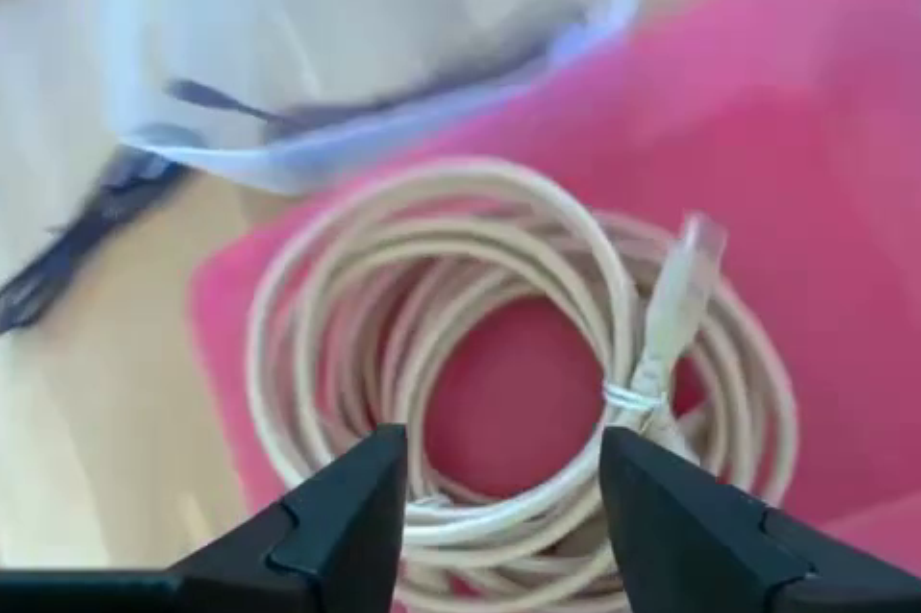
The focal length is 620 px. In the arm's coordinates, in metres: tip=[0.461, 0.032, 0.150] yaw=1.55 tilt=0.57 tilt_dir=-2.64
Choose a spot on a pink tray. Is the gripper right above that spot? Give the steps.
Pink tray: at (843, 281)
Spot straight below the gripper: (584, 441)
Offset right in the picture ≈ 0.097 m
Offset up in the picture ≈ 0.058 m
Picture right, in the arm's axes = (cos(yaw), sin(yaw)) = (cos(1.55), sin(1.55)) = (0.021, 1.000)
Picture up, in the arm's axes = (-sin(yaw), cos(yaw)) = (-1.000, 0.021)
Move = offset right × picture right + offset up × picture up = 0.097 × (0.021, 1.000) + 0.058 × (-1.000, 0.021) = (-0.056, 0.098) m
Goal = tip + move = (0.461, 0.032) + (-0.056, 0.098) = (0.405, 0.130) m
Distance to move = √((-0.056)² + 0.098²) = 0.113 m
Lined up (within 0.02 m)? 0.113 ≥ 0.02, so no
